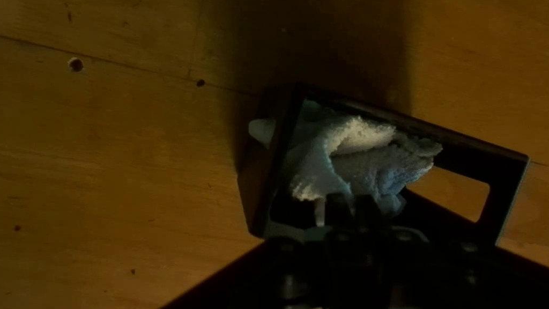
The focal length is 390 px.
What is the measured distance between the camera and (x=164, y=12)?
0.30 meters

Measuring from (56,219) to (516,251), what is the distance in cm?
41.1

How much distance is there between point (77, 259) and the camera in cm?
31.6

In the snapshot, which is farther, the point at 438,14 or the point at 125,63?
the point at 438,14

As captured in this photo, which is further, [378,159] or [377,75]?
[377,75]

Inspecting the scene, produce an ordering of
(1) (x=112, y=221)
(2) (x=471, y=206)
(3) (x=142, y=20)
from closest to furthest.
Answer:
(3) (x=142, y=20) < (1) (x=112, y=221) < (2) (x=471, y=206)

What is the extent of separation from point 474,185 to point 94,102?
33.0 centimetres

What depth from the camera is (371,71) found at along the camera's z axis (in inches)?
12.78

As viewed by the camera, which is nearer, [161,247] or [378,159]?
[378,159]

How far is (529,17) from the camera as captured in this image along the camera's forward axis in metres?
0.34

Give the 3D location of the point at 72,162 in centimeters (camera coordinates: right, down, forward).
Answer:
(-15.5, 0.7, 30.4)

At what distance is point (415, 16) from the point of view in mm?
322

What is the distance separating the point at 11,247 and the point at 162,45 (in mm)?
195

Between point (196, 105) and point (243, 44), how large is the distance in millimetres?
60

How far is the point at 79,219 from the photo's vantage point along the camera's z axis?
0.31m

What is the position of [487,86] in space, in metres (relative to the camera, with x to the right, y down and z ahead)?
(0.185, -0.059, 0.342)

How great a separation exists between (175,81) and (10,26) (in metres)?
0.12

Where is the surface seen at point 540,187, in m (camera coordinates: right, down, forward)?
(0.250, 0.031, 0.366)

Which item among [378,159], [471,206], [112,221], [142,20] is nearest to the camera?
[378,159]

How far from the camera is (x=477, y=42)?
0.33 meters

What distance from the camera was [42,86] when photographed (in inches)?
11.51

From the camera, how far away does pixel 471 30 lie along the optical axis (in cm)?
33.1

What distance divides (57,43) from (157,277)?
0.645 ft
